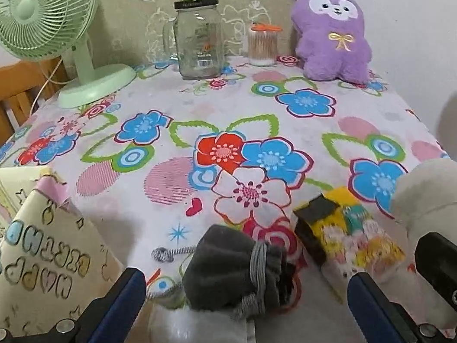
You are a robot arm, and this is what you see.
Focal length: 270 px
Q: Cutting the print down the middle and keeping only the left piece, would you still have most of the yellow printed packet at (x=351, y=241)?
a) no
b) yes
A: a
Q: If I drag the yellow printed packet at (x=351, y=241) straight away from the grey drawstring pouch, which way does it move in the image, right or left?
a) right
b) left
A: a
